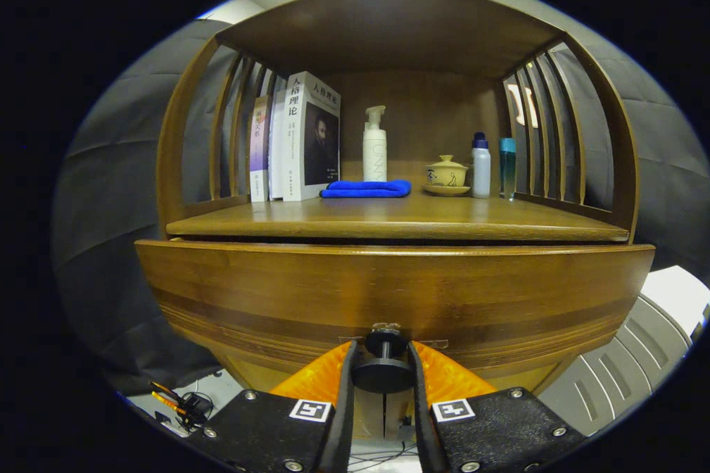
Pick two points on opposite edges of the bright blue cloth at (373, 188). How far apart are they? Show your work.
True size: about 13.9 cm
Opposite edges: (325, 189), (410, 188)
Apparent size = sqrt((410 - 325)^2 + (189 - 188)^2) = 85 px
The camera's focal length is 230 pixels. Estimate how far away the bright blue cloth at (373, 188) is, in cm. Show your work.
Depth = focal length * true size / apparent size = 230 * 13.9 / 85 = 37.6 cm
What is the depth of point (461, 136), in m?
0.439
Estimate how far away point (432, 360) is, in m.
0.118
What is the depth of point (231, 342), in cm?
18.1
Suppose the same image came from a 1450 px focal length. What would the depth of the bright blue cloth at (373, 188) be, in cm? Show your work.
Depth = focal length * true size / apparent size = 1450 * 13.9 / 85 = 237.1 cm
